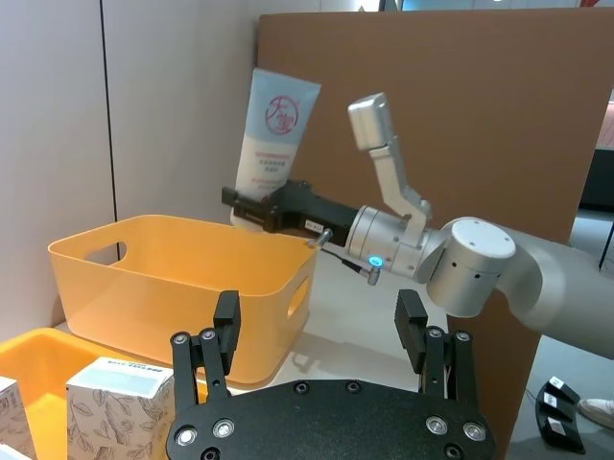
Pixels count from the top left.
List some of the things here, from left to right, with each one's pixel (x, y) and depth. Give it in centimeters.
- light orange plastic basket: [41, 361]; 35.7 cm
- white patterned box: [117, 409]; 24.5 cm
- yellow plastic bin: [170, 278]; 62.0 cm
- brown cardboard panel: [498, 115]; 73.7 cm

